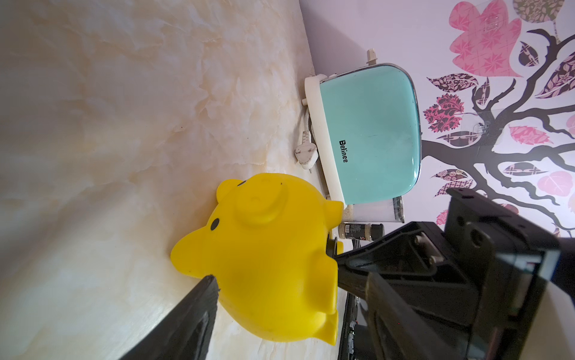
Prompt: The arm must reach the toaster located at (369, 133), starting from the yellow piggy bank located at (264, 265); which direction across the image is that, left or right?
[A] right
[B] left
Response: A

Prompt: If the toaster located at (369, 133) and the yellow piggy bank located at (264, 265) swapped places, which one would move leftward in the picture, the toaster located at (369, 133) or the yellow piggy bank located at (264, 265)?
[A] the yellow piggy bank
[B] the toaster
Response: B

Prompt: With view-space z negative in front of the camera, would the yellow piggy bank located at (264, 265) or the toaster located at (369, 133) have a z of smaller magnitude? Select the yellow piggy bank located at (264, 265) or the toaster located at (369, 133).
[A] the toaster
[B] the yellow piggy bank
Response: B

